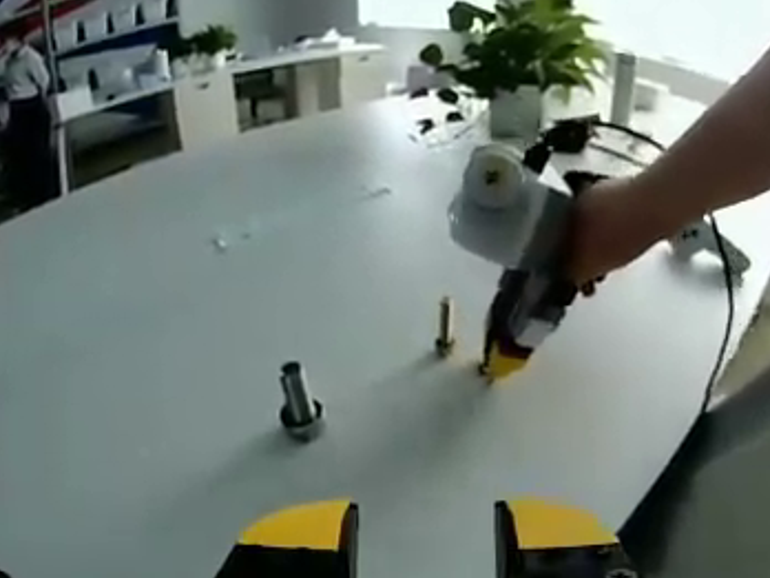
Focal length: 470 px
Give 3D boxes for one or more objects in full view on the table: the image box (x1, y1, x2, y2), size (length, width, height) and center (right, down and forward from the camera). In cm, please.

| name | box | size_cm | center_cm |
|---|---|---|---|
| silver metal bolt | [281, 361, 316, 425] | [2.1, 1.3, 6.3] | [-6.3, 8.6, 33.7] |

